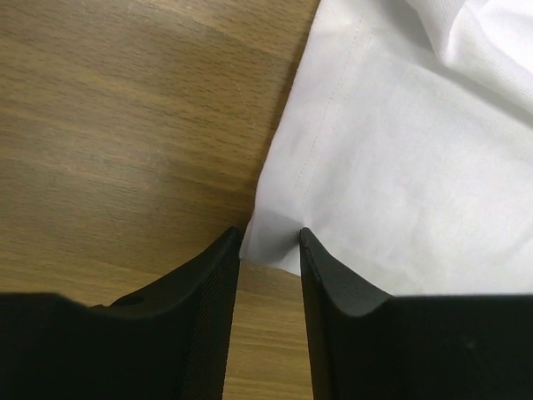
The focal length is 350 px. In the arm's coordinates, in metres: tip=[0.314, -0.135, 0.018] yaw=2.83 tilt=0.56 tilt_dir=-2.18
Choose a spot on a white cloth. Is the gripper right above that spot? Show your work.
White cloth: pixel (416, 154)
Where the gripper would land: (266, 233)
Offset right in the image ~ 0.067 m
Offset up in the image ~ 0.032 m
Image right, in the arm's axes = (cos(yaw), sin(yaw)) = (cos(2.83), sin(2.83)) = (-0.952, 0.307)
Image up, in the arm's axes = (-sin(yaw), cos(yaw)) = (-0.307, -0.952)
Move = offset right * image right + offset up * image up = 0.067 * (-0.952, 0.307) + 0.032 * (-0.307, -0.952) = (-0.074, -0.010) m
New position = tip + move = (0.314, -0.135) + (-0.074, -0.010) = (0.240, -0.145) m
Distance to move = sqrt((-0.074)**2 + (-0.010)**2) = 0.075 m
Lined up (within 0.02 m)? 0.075 >= 0.02, so no
